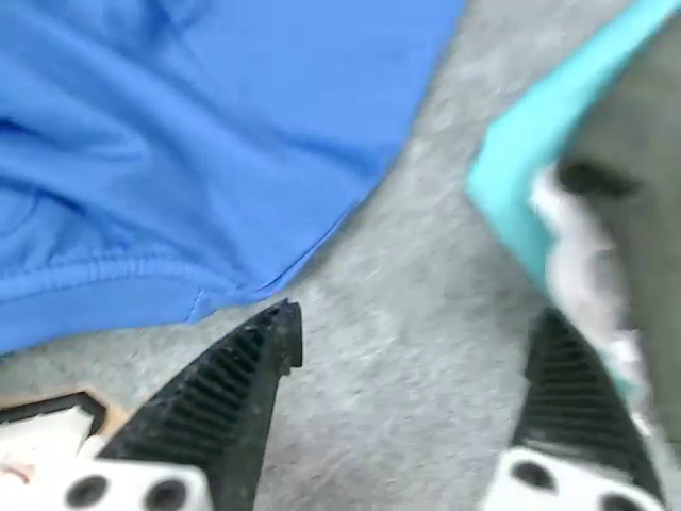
The distance between the lens and pixel (242, 424) is 9 centimetres.
Between pixel (497, 407) and pixel (118, 29), the one that lies farther from the camera is pixel (497, 407).
The distance between the lens and pixel (391, 357) is 22 centimetres.
Between pixel (432, 208) and pixel (671, 261), the one that comes first in depth is pixel (671, 261).
Straight-line distance, pixel (671, 261) to pixel (242, 424): 12 centimetres.
Relative to the camera, pixel (367, 423) sits at a depth of 23 centimetres.
